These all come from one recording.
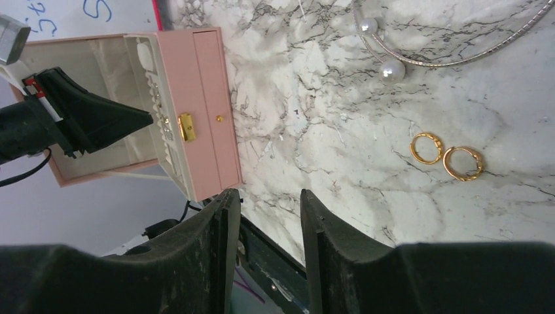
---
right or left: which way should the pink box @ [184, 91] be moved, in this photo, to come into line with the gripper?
Right

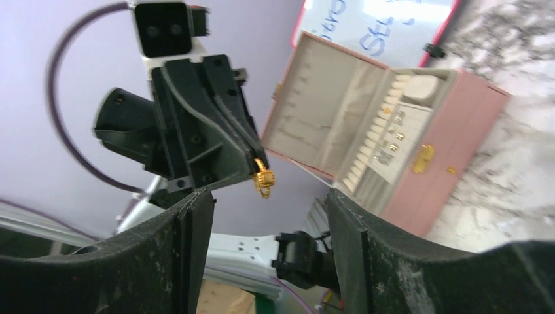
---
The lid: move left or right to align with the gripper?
Left

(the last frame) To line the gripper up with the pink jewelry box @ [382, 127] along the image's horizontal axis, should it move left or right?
Right

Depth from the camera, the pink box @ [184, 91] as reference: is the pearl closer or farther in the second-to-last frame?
Closer

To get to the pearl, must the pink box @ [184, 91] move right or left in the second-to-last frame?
Right

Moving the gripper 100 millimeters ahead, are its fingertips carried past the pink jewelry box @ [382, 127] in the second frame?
No

